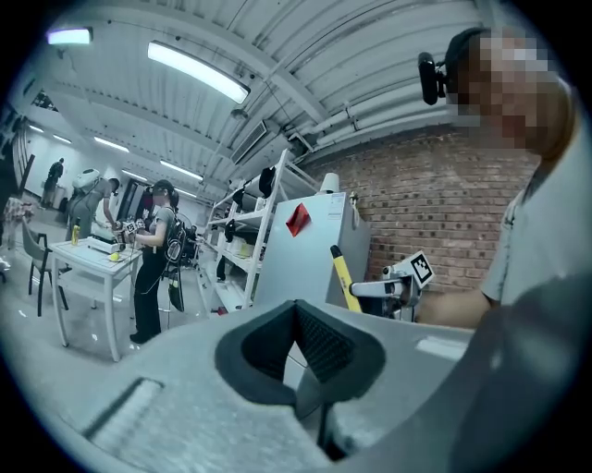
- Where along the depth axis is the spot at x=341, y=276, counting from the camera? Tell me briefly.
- That's 25.6 centimeters.
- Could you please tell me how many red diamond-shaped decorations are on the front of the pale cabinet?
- Just one
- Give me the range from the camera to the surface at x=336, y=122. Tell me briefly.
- Roughly 111.5 centimeters.
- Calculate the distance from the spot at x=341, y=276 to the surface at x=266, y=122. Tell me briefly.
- Estimated: 202.5 centimeters.
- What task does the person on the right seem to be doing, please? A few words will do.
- Using a handheld gripper device
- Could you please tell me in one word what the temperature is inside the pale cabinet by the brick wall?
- Unknown
